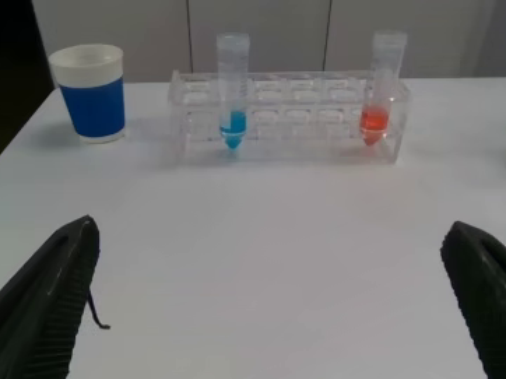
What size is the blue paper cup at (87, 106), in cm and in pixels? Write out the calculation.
True size ≈ 10.7 cm
Opposite edges: (85, 45), (89, 141)
Size in the image = √((89 − 85)² + (141 − 45)²) = 96 px
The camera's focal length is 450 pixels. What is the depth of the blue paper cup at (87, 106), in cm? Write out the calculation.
Distance from the camera = focal length × true size ÷ size in the image = 450 × 10.7 ÷ 96 = 50.2 cm
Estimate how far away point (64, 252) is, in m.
0.10
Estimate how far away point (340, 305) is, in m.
0.33
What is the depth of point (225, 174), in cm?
46.4
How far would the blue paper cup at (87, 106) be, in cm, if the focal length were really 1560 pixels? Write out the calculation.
Distance from the camera = focal length × true size ÷ size in the image = 1560 × 10.7 ÷ 96 = 173.9 cm
